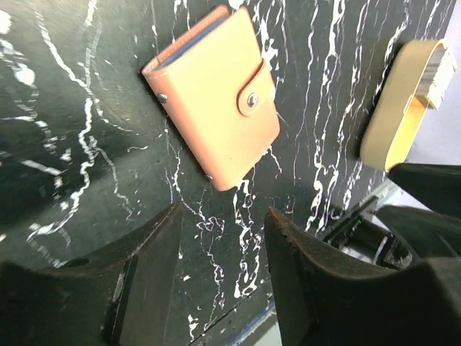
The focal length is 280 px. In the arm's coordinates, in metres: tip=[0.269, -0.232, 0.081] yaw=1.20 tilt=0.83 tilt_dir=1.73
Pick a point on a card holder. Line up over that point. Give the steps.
Card holder: pixel (212, 82)
Spot straight below the gripper: (157, 170)
Offset right in the image ≈ 0.032 m
Offset up in the image ≈ 0.056 m
Image right, in the arm's axes = (cos(yaw), sin(yaw)) = (cos(1.20), sin(1.20)) = (0.362, 0.932)
Image up, in the arm's axes = (-sin(yaw), cos(yaw)) = (-0.932, 0.362)
Move = offset right × image right + offset up × image up = 0.032 × (0.362, 0.932) + 0.056 × (-0.932, 0.362) = (-0.041, 0.050) m
Target = tip + move = (0.269, -0.232) + (-0.041, 0.050) = (0.228, -0.182) m
Distance to move = √((-0.041)² + 0.050²) = 0.065 m
Lined up already (within 0.02 m)? 0.065 ≥ 0.02, so no
